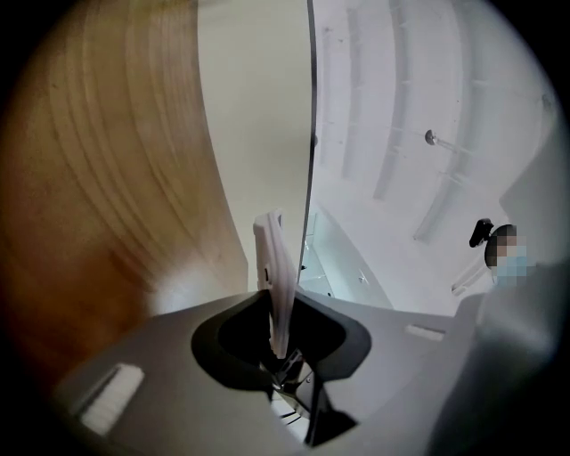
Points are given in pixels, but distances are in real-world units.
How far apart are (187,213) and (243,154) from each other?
21.4 centimetres

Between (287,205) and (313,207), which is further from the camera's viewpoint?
(313,207)

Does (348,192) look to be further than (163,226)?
Yes

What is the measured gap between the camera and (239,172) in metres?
0.339

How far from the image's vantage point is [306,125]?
0.286 metres

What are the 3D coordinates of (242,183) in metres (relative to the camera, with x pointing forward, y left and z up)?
(0.360, 0.116, 0.121)

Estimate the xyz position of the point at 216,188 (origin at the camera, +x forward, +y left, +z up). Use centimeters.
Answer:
(31.5, 17.0, 9.5)

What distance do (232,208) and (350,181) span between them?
156.37 inches

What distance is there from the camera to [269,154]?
0.322 meters

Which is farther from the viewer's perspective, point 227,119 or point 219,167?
point 219,167

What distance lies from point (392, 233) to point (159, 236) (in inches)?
112.25

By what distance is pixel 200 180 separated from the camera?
0.228 metres

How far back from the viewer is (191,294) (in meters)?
0.155

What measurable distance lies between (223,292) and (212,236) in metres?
0.130

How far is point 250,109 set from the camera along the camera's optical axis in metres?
0.246

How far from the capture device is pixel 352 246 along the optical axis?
6.775ft

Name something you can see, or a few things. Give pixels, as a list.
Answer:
- calculator (272, 263)

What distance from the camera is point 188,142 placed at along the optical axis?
0.178 metres
